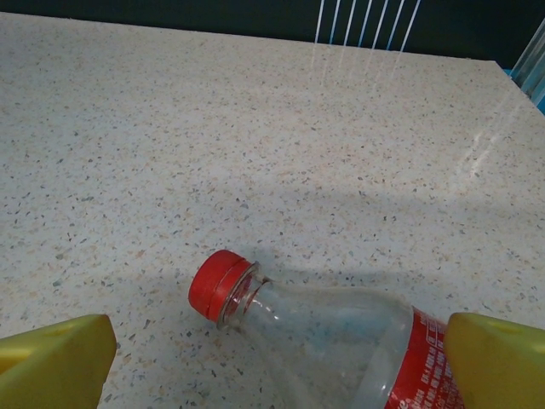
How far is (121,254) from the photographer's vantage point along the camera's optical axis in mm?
189

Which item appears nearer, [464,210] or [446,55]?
[464,210]

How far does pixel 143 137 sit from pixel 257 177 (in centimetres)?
9.8

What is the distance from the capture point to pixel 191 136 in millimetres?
266

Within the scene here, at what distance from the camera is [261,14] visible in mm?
397

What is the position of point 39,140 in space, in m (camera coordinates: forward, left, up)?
(0.248, 0.176, 0.051)

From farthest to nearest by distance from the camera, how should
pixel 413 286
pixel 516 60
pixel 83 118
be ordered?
pixel 516 60
pixel 83 118
pixel 413 286

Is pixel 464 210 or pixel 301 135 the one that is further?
pixel 301 135

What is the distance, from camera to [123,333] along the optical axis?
16.0 cm

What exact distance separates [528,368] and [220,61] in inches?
14.23

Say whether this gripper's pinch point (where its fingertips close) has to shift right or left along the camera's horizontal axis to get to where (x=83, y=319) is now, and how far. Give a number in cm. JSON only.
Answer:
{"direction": "left", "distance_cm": 5.0}

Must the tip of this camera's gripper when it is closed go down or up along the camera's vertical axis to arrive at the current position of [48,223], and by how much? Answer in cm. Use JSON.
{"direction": "up", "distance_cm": 2.5}

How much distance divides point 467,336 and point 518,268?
159mm

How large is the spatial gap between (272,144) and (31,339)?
0.708 ft

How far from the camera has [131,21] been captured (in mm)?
402

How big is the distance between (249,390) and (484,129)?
30.4 cm

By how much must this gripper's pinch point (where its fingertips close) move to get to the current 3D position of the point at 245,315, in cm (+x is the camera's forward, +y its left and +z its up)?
(4.3, 1.3, -1.0)

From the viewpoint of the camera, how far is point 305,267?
0.193 meters

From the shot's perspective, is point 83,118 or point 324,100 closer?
point 83,118

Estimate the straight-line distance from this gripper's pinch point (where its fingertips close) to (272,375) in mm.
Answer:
66

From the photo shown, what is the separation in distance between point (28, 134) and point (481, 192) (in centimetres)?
34.6

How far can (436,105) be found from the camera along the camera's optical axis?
331mm

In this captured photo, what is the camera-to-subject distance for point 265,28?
0.408 meters

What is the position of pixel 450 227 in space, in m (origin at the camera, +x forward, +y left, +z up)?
(0.223, -0.119, -0.013)

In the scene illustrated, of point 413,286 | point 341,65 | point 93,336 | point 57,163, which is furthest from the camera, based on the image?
point 341,65

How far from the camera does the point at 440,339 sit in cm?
10.9

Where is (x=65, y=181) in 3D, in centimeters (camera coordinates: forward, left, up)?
(22.3, 14.1, 1.8)
